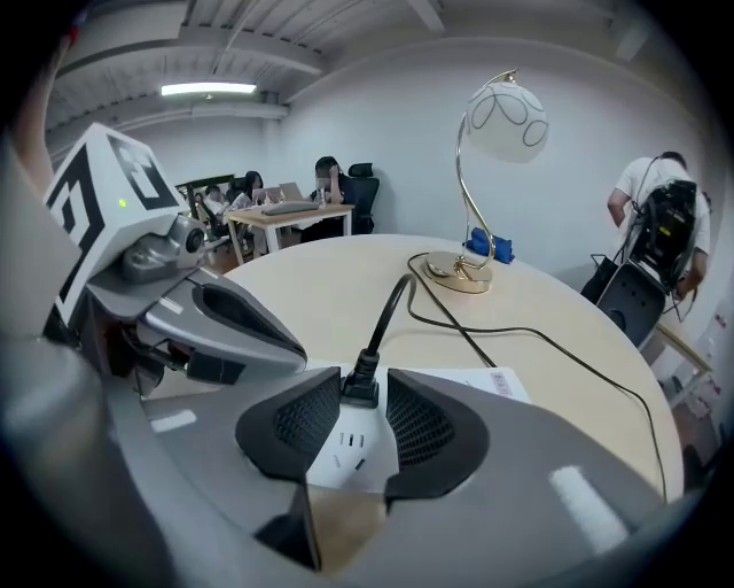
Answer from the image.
Of point (494,314) and point (375,153), the one in front from the camera's view is point (494,314).
Point (272,368) lies at roughly 0.095 metres from the camera.
Point (487,221) appears at a camera distance of 1.253 metres.
The range from the camera to point (335,242) is 0.488 metres.
In the real scene, point (375,153) and point (342,234) are separated by 1.017 metres, point to point.
From where the picture was taken, point (296,363) is about 0.108 metres away.
The camera is separated from point (342,234) by 1.481 metres.
